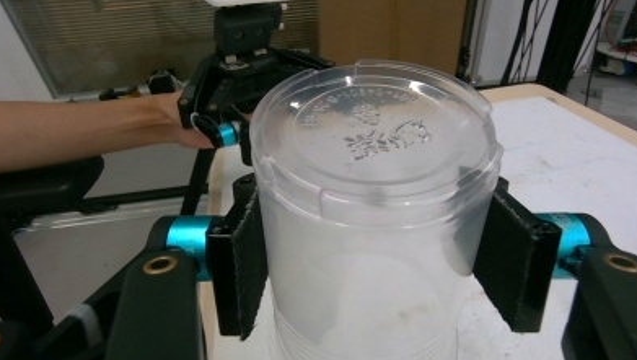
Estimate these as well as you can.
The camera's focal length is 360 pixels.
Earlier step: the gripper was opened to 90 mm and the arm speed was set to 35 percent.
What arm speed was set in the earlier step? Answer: 35 percent
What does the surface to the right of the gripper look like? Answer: It is a white tabletop with a light tan edge.
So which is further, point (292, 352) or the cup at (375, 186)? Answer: Point (292, 352) lies farther out.
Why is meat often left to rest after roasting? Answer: Resting helps the meat keep its juices when it is cut.
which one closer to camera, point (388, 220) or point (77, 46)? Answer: Point (388, 220) is closer.
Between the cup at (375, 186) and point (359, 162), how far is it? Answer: Around 0.8 centimetres, point to point.
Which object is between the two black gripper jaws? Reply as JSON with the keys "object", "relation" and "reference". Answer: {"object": "clear container", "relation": "between", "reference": "black gripper jaws"}
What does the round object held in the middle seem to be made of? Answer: It seems to be made of clear plastic.
